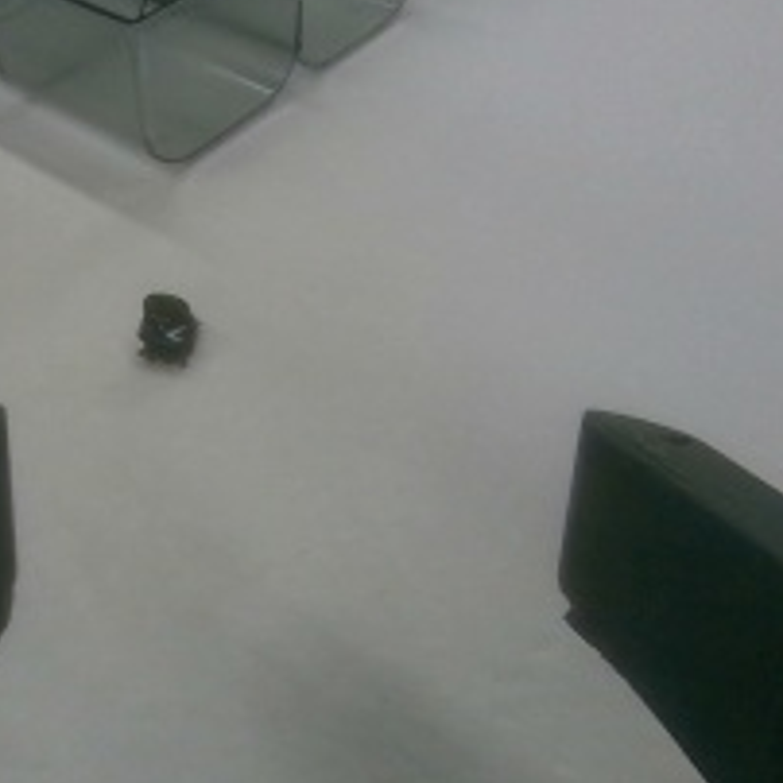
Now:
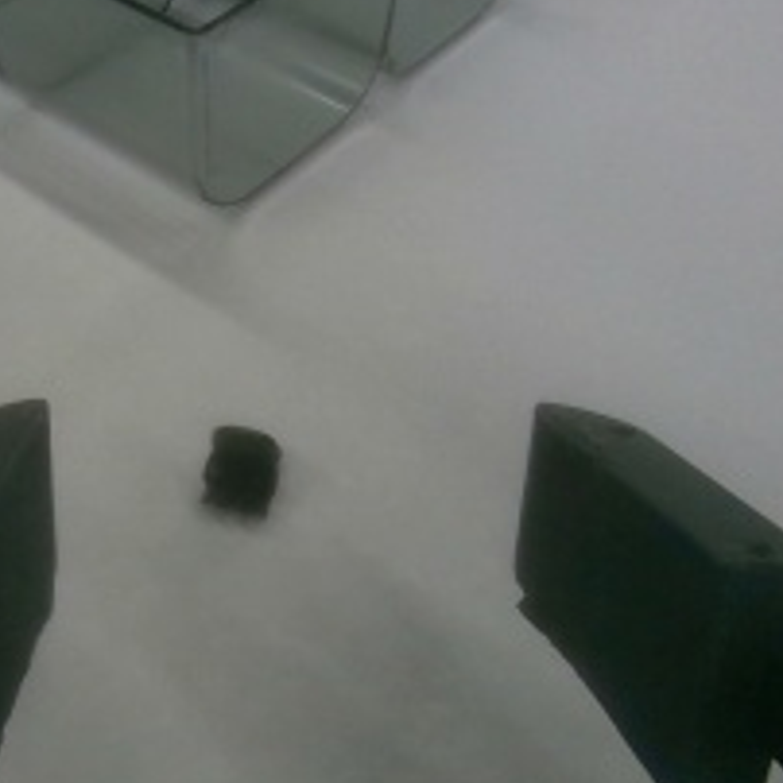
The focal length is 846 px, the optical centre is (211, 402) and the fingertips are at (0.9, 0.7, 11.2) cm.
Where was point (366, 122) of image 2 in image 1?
[289, 102]
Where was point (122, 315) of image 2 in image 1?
[90, 245]
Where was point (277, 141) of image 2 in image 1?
[210, 114]
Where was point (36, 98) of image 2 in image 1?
[31, 95]
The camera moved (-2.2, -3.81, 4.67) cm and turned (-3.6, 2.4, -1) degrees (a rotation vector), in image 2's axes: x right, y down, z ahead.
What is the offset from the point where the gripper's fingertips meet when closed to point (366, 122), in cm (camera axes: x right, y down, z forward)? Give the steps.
In image 1: (289, 102)
Lens distortion: small
Corrected for the turn = (289, 102) rotated by (3.6, -2.4, 1) degrees = (261, 43)
Disparity in x = 261 − 366 = -105 px
Pixels from centre = 261 − 211 = 50 px
Depth = (focal length × move right − pixels from centre × move ahead) / disparity = (846 × (-2.2) − 50 × 4.67) / (-105) = (-1861.2 − 233.5) / (-105) = -2094.7 / (-105) = 19.9 cm
Right of the camera = (x − centre x) × depth / focal length = (366 − 211) × 19.9 / 846 = 3.6 cm
Down from the camera = (y − centre y) × depth / focal length = (122 − 402) × 19.9 / 846 = -6.6 cm
Offset = (right, down, depth) − fingertips = (3.6, -6.6, 19.9) − (0.9, 0.7, 11.2) = (2.7, -7.3, 8.7) cm
Would the fingertips close on that exact spot? no
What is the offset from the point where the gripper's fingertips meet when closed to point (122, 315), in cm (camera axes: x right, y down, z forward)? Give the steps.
In image 1: (90, 245)
Lens distortion: small
Corrected for the turn = (90, 245) rotated by (3.6, -2.4, 1) degrees = (55, 186)
Disparity in y = 186 − 315 = -129 px
Pixels from centre = 186 − 402 = -216 px
Depth = (focal length × move down − pixels from centre × move ahead) / disparity = (846 × (-3.81) − (-216) × 4.67) / (-129) = (-3223.26 − (-1008.72)) / (-129) = -2214.54 / (-129) = 17.2 cm
Right of the camera = (x − centre x) × depth / focal length = (122 − 211) × 17.2 / 846 = -1.8 cm
Down from the camera = (y − centre y) × depth / focal length = (315 − 402) × 17.2 / 846 = -1.8 cm
Offset = (right, down, depth) − fingertips = (-1.8, -1.8, 17.2) − (0.9, 0.7, 11.2) = (-2.7, -2.5, 6.0) cm
Would the fingertips close on that exact spot? no
